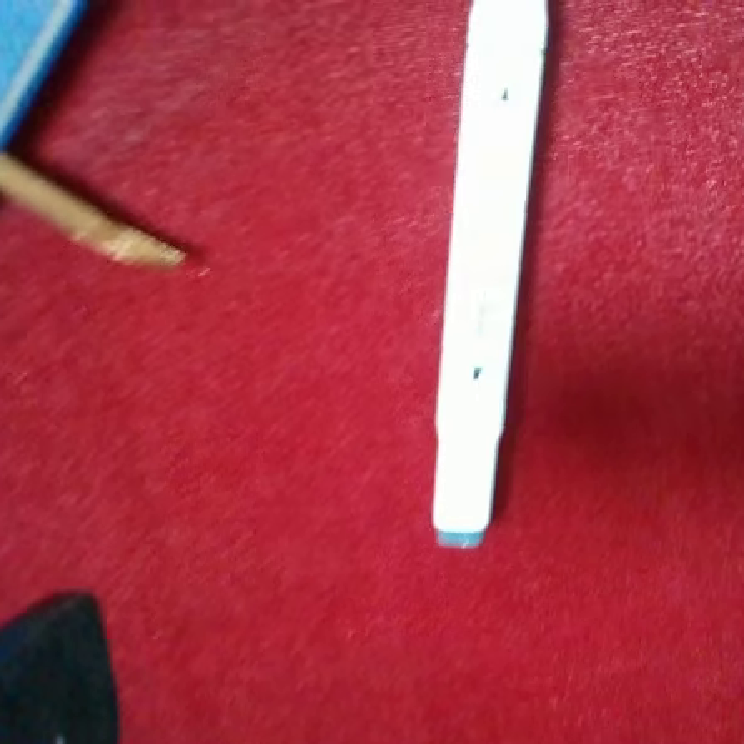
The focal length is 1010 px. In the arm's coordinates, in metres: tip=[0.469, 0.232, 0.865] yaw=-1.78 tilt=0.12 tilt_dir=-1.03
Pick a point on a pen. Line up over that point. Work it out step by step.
Pen: at (483, 268)
Where the gripper would land: (456, 371)
Offset right in the picture ≈ 0.007 m
Offset up in the picture ≈ 0.025 m
Picture right, in the arm's axes = (cos(yaw), sin(yaw)) = (cos(-1.78), sin(-1.78)) = (-0.208, -0.978)
Picture up, in the arm's axes = (-sin(yaw), cos(yaw)) = (0.978, -0.208)
Move = offset right × picture right + offset up × picture up = 0.007 × (-0.208, -0.978) + 0.025 × (0.978, -0.208) = (0.023, -0.012) m
Goal = tip + move = (0.469, 0.232) + (0.023, -0.012) = (0.492, 0.220) m
Length of the move = √(0.023² + (-0.012)²) = 0.026 m
Lined up before the move (within 0.02 m)? 0.026 ≥ 0.02, so no
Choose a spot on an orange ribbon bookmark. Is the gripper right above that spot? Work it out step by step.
Orange ribbon bookmark: at (89, 225)
Where the gripper would land: (456, 371)
Offset right in the picture ≈ -0.078 m
Offset up in the picture ≈ 0.037 m
Picture right, in the arm's axes = (cos(yaw), sin(yaw)) = (cos(-1.78), sin(-1.78)) = (-0.208, -0.978)
Picture up, in the arm's axes = (-sin(yaw), cos(yaw)) = (0.978, -0.208)
Move = offset right × picture right + offset up × picture up = -0.078 × (-0.208, -0.978) + 0.037 × (0.978, -0.208) = (0.052, 0.069) m
Goal = tip + move = (0.469, 0.232) + (0.052, 0.069) = (0.521, 0.301) m
Length of the move = √(0.052² + 0.069²) = 0.086 m
Lined up (within 0.02 m)? 0.086 ≥ 0.02, so no
